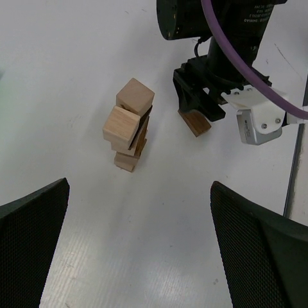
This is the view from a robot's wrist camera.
* **required lateral move for the tower located at 122,127:** left
* **the tower located at 122,127 depth value:** 253 millimetres
